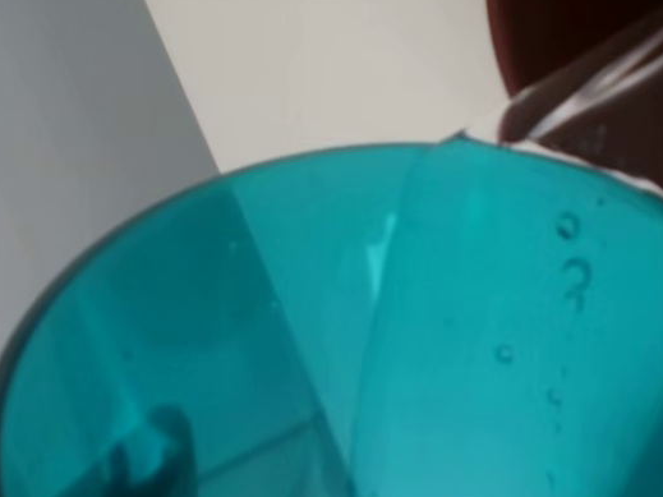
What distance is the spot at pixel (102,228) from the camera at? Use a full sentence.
In this image, the depth of the spot at pixel (102,228) is roughly 480 mm.
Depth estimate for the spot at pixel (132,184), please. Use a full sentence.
The spot at pixel (132,184) is at a depth of 496 mm.
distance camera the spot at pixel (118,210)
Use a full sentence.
The z-distance from the camera to the spot at pixel (118,210) is 487 mm.
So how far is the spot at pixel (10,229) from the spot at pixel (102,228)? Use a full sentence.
The spot at pixel (102,228) lies at a distance from the spot at pixel (10,229) of about 51 mm.
